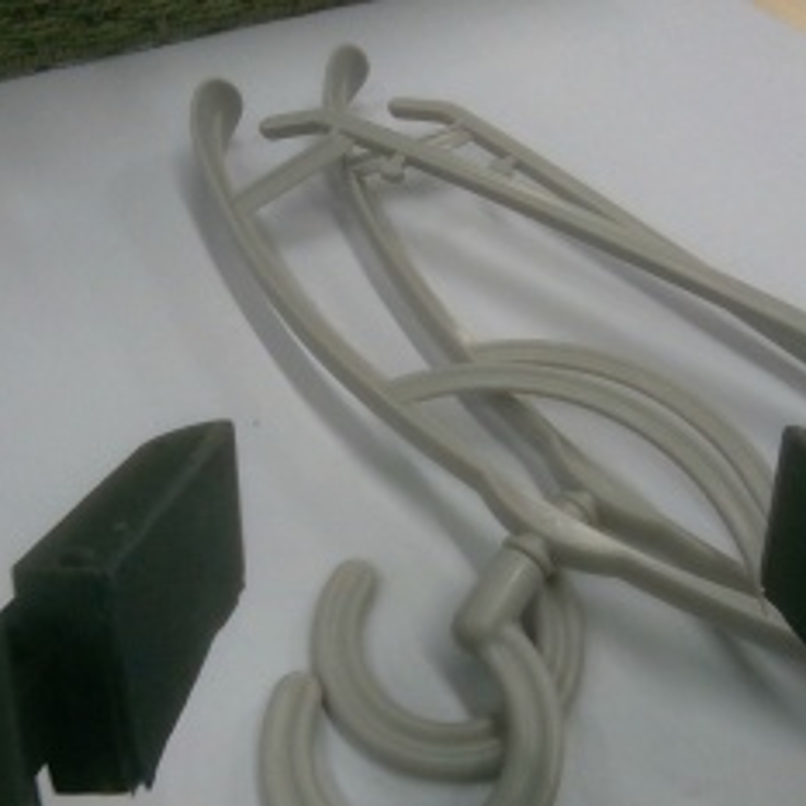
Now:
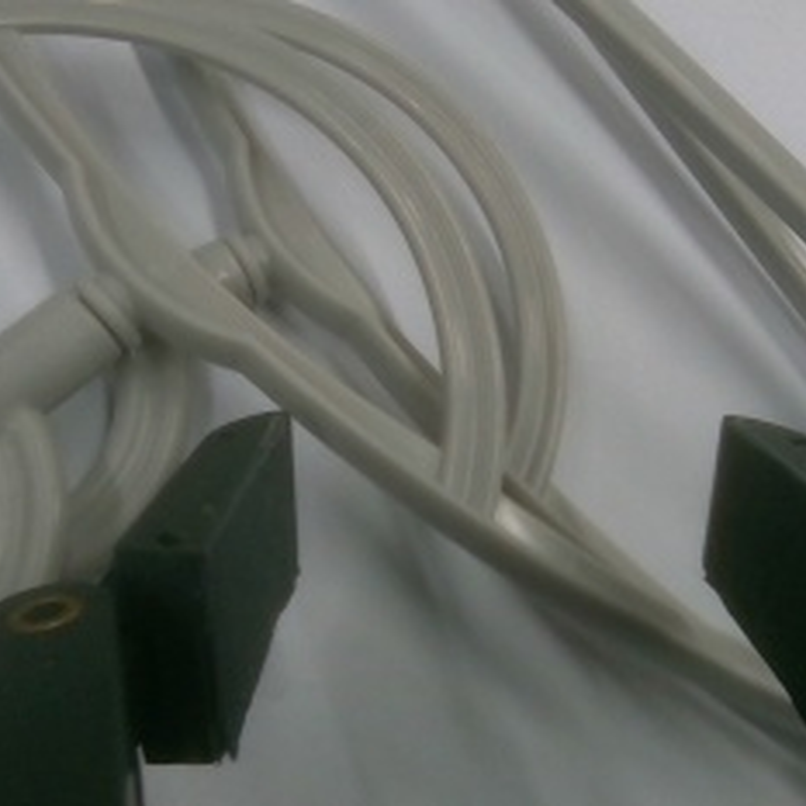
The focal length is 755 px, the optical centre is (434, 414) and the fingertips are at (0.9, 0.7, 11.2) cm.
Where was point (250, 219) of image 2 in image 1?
[575, 479]
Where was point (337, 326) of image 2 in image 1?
[647, 537]
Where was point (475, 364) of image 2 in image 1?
[761, 540]
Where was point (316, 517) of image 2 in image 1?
[676, 667]
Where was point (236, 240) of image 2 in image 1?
[572, 495]
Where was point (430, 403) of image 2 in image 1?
[733, 573]
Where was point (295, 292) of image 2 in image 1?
[616, 520]
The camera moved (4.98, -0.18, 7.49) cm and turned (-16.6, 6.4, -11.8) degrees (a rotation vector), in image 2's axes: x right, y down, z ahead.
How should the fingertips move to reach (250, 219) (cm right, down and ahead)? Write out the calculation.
Match in image 1: (575, 479)
Lens distortion: small
Without the rotation = (575, 479) rotated by (16.6, -6.4, 11.8) degrees = (497, 279)
Disparity in x = 497 - 250 = 247 px
Pixels from centre = 497 - 434 = 63 px
Depth = (focal length * move right - pixels from centre * move ahead) / disparity = (755 * 4.98 - 63 * 7.49) / 247 = (3759.9 - 471.87) / 247 = 3288.03 / 247 = 13.3 cm
Right of the camera = (x - centre x) * depth / focal length = (250 - 434) * 13.3 / 755 = -3.2 cm
Down from the camera = (y - centre y) * depth / focal length = (219 - 414) * 13.3 / 755 = -3.4 cm
Offset = (right, down, depth) - fingertips = (-3.2, -3.4, 13.3) - (0.9, 0.7, 11.2) = (-4.1, -4.1, 2.1) cm
Between the fingers? no
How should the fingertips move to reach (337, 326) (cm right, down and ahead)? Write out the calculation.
Match in image 1: (647, 537)
Lens distortion: small
Without the rotation = (647, 537) rotated by (16.6, -6.4, 11.8) degrees = (550, 349)
Disparity in x = 550 - 337 = 213 px
Pixels from centre = 550 - 434 = 116 px
Depth = (focal length * move right - pixels from centre * move ahead) / disparity = (755 * 4.98 - 116 * 7.49) / 213 = (3759.9 - 868.84) / 213 = 2891.06 / 213 = 13.6 cm
Right of the camera = (x - centre x) * depth / focal length = (337 - 434) * 13.6 / 755 = -1.7 cm
Down from the camera = (y - centre y) * depth / focal length = (326 - 414) * 13.6 / 755 = -1.6 cm
Offset = (right, down, depth) - fingertips = (-1.7, -1.6, 13.6) - (0.9, 0.7, 11.2) = (-2.6, -2.3, 2.4) cm
Between the fingers? no
